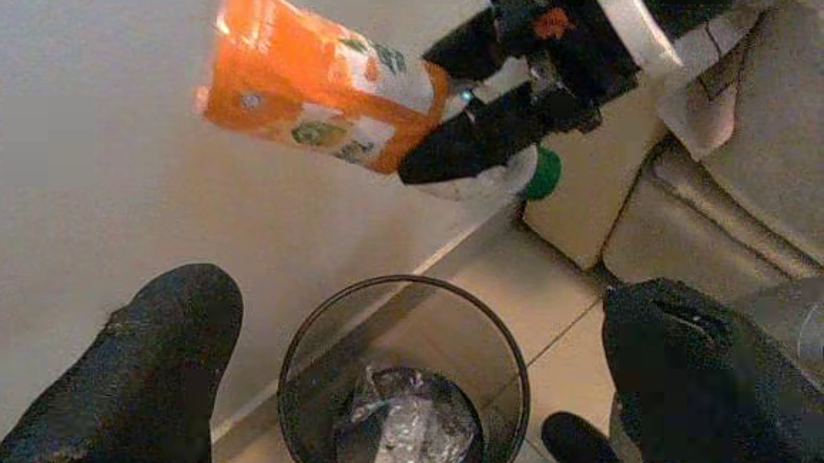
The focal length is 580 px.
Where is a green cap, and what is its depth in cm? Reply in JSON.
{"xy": [545, 171], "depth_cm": 28.3}
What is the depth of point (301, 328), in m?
0.67
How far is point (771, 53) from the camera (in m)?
0.51
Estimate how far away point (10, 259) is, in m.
0.39
